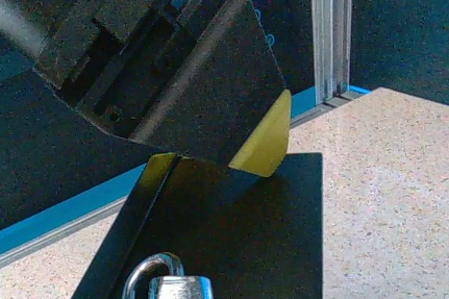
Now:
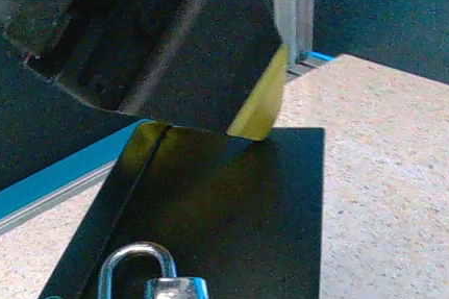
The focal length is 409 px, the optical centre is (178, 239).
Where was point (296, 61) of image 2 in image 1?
[333, 94]
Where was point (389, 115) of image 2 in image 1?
[422, 144]
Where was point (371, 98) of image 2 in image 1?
[405, 128]
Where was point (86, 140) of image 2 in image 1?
[131, 163]
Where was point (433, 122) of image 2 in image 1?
out of view
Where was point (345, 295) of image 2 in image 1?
out of view
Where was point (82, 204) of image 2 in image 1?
hidden
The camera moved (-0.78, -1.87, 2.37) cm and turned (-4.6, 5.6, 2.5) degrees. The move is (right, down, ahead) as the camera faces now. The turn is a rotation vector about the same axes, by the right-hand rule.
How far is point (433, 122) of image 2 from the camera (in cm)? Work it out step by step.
In image 1: out of view, so can't triangulate
Depth ≈ 43.3 cm
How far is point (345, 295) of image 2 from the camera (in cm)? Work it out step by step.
In image 1: out of view, so can't triangulate
Depth ≈ 31.2 cm
